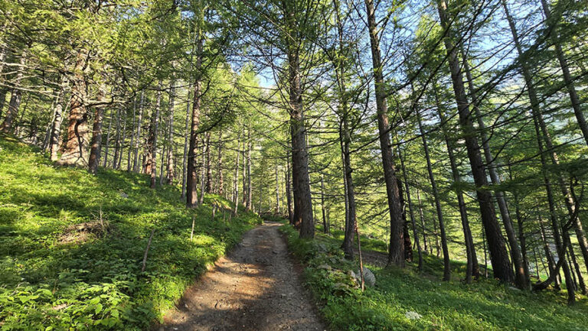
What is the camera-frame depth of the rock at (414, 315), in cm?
450.8
